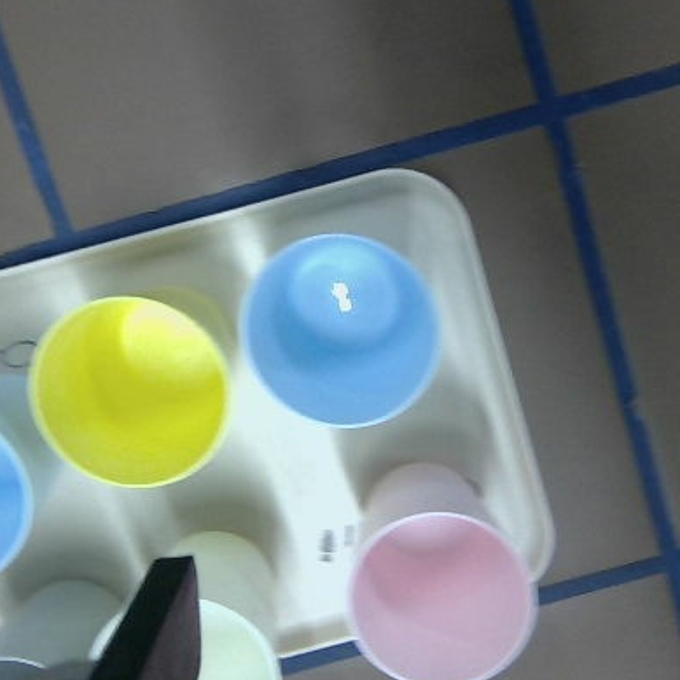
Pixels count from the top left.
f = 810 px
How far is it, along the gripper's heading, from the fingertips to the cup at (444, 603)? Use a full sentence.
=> Along where the gripper points, the separation between its tips and the cup at (444, 603) is 17.8 centimeters.
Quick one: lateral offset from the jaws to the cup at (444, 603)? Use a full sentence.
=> The lateral move that lines the hand up with the cup at (444, 603) is 1.5 centimeters to the right.
